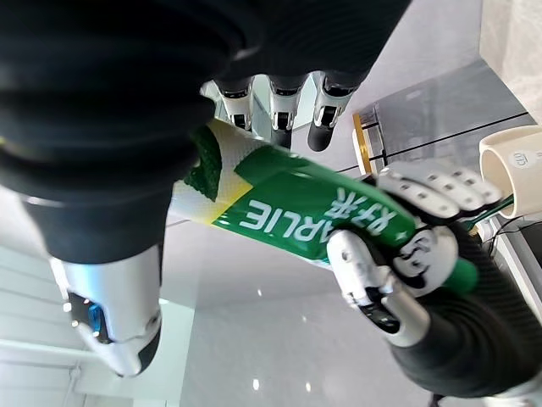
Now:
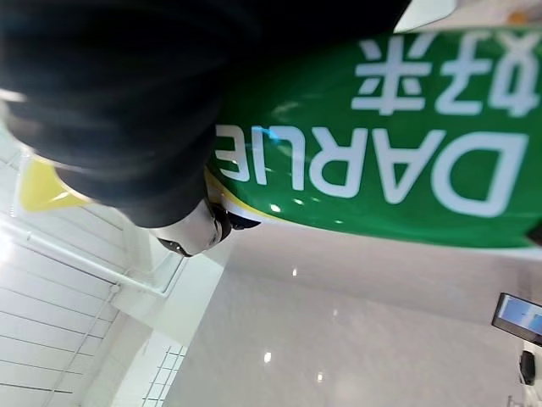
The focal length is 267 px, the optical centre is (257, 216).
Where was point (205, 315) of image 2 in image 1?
[186, 363]
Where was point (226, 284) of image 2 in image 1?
[199, 325]
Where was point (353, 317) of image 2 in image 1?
[319, 313]
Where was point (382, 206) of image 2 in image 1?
moved
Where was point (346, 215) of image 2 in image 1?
moved
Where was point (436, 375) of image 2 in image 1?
hidden
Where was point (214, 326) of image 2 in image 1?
[199, 370]
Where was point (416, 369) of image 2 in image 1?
[376, 336]
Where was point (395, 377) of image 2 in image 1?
[364, 349]
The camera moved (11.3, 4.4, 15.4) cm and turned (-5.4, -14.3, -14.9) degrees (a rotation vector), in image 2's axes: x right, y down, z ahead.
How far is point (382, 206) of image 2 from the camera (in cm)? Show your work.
Match in image 1: it moved, so can't triangulate
Estimated depth ≈ 9.0 cm
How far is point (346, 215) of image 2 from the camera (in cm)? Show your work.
Match in image 1: it moved, so can't triangulate
Estimated depth ≈ 10.0 cm
